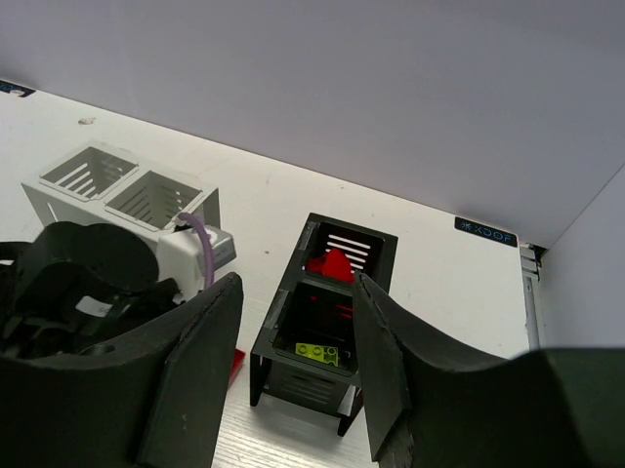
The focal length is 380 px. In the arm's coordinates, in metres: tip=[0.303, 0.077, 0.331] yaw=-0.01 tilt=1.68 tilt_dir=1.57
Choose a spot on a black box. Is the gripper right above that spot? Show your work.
Black box: pixel (309, 312)
Where the gripper would land: below the picture
Offset right in the picture ≈ 0.030 m
Offset up in the picture ≈ 0.144 m
Picture right, in the arm's axes = (cos(yaw), sin(yaw)) = (cos(-0.01), sin(-0.01)) = (1.000, -0.010)
Picture up, in the arm's axes = (-sin(yaw), cos(yaw)) = (0.010, 1.000)
Move = offset right × picture right + offset up × picture up = 0.030 × (1.000, -0.010) + 0.144 × (0.010, 1.000) = (0.031, 0.144) m
Target = tip + move = (0.303, 0.077) + (0.031, 0.144) = (0.334, 0.221) m
Length of the move = √(0.031² + 0.144²) = 0.147 m
Lined up (within 0.02 m)? 0.147 ≥ 0.02, so no
